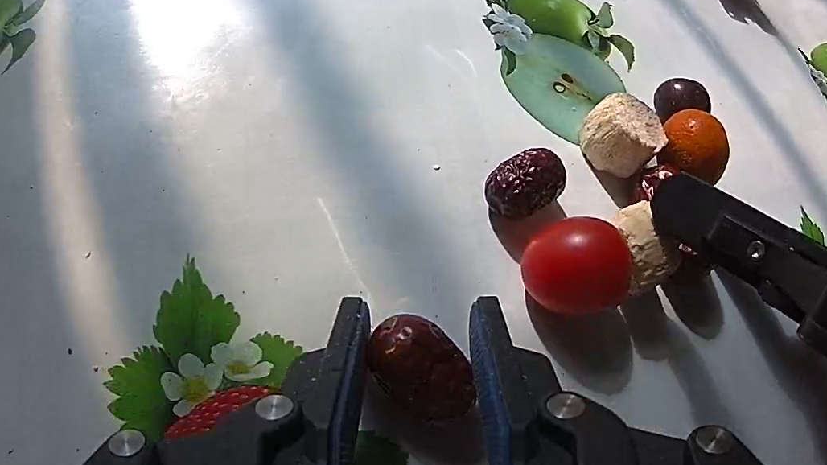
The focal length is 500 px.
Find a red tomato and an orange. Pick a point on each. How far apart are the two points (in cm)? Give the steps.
Red tomato: pixel (576, 265), depth ≈ 12.9 cm
Orange: pixel (697, 150), depth ≈ 16.0 cm
Difference in the image plane ≈ 6.8 cm
Depth difference = 16.0 − 12.9 = 3.1 cm
Distance = √(difference in the image plane² + depth difference²) = √(6.8² + 3.1²) = 7.5 cm
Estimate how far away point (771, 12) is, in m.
0.297
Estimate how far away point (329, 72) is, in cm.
16.9
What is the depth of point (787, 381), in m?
0.150
